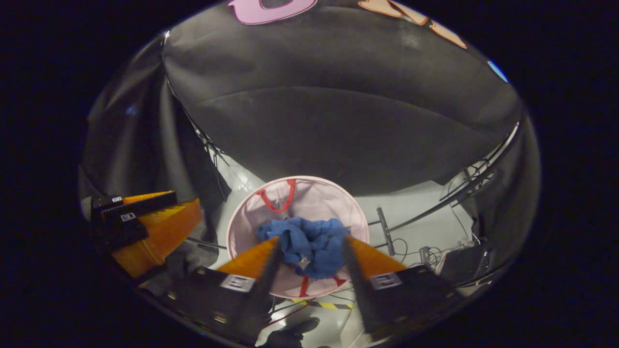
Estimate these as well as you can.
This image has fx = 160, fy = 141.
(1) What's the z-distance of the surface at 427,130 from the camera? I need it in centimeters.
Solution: 39.3
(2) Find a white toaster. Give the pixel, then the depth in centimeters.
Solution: not in frame
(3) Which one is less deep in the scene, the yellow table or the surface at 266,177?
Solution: can't see any yellow table
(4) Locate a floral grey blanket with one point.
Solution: not in frame
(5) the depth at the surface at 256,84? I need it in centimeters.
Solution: 35.3
